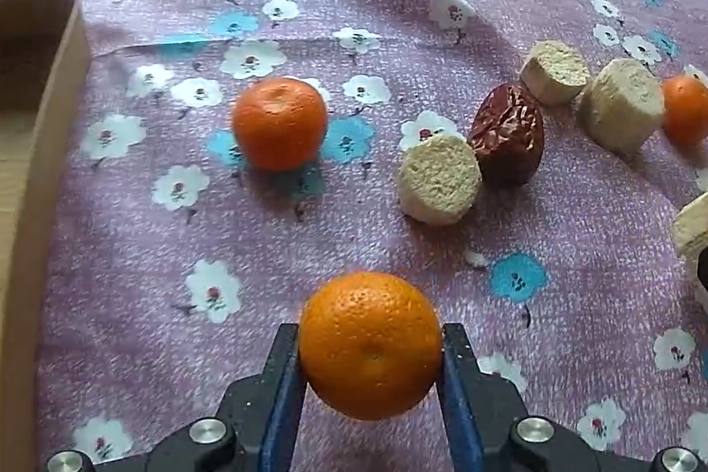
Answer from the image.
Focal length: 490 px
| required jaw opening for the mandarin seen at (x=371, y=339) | 3.2 centimetres |
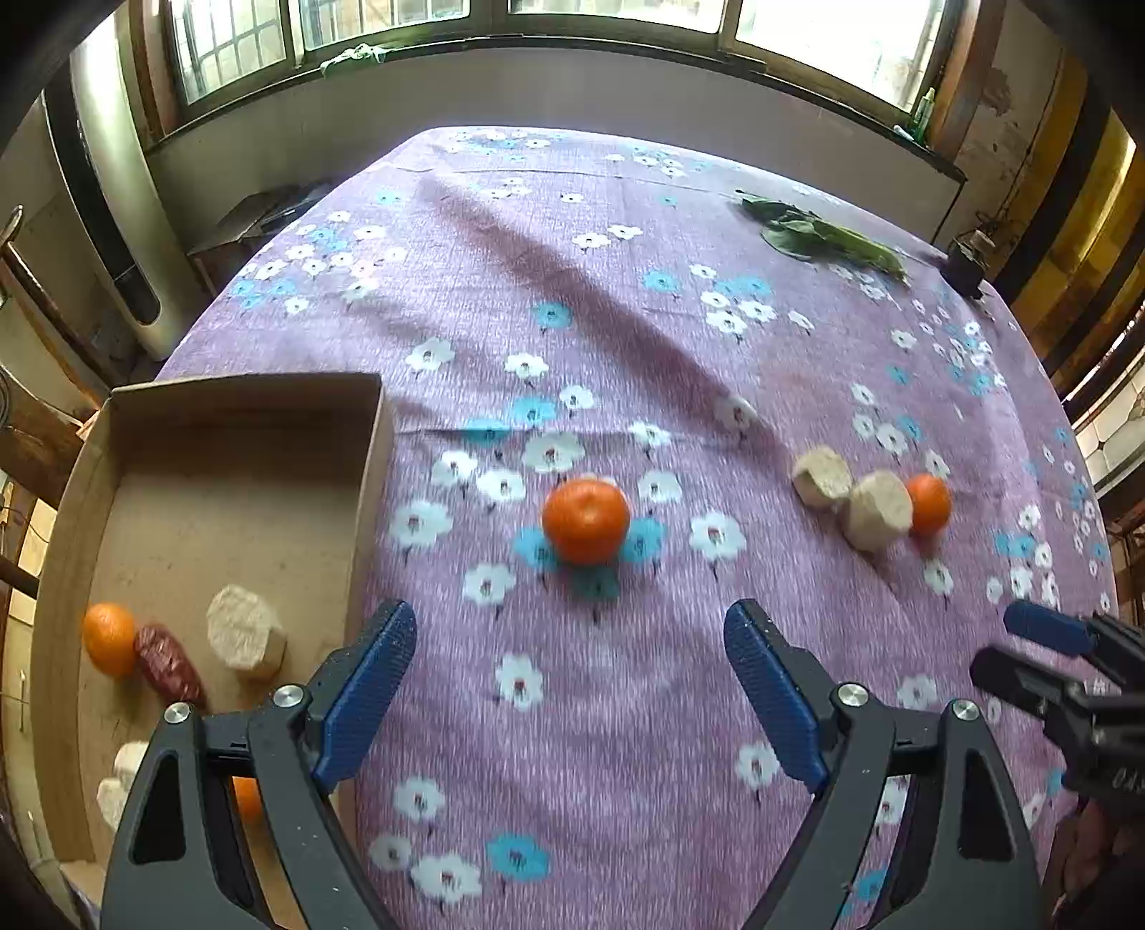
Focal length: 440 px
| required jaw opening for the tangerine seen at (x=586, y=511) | 3.4 centimetres |
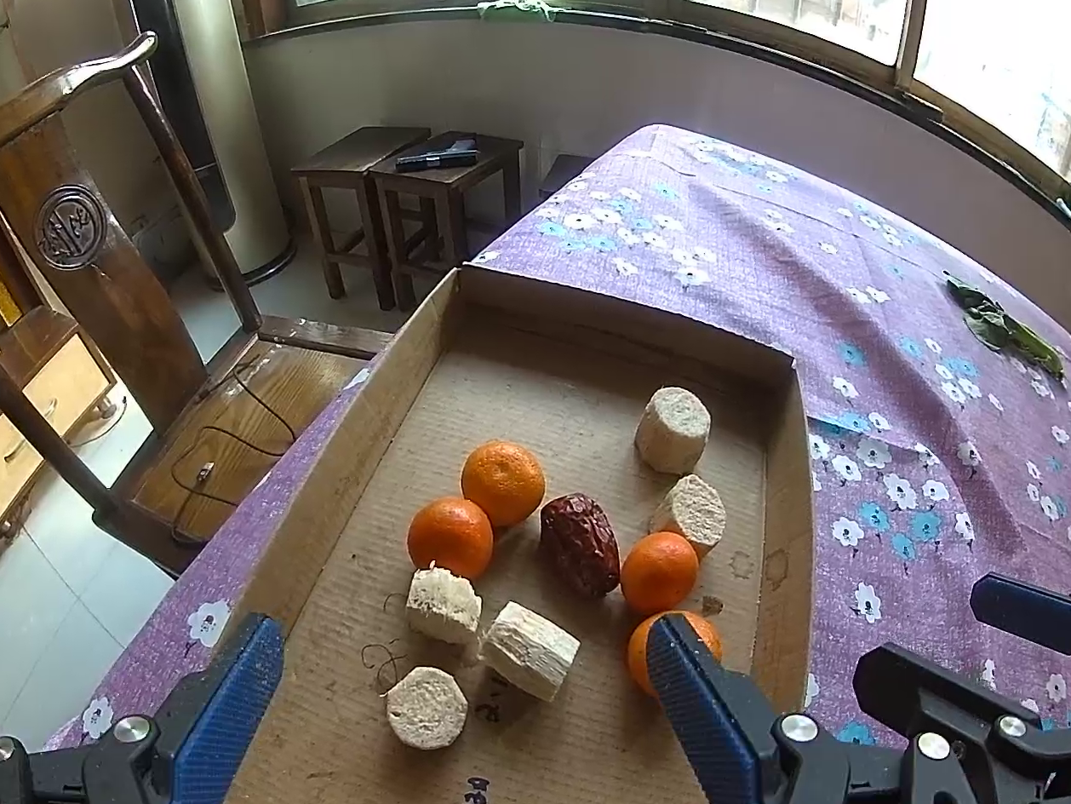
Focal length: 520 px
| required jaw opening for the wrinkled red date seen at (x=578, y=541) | 2.8 centimetres |
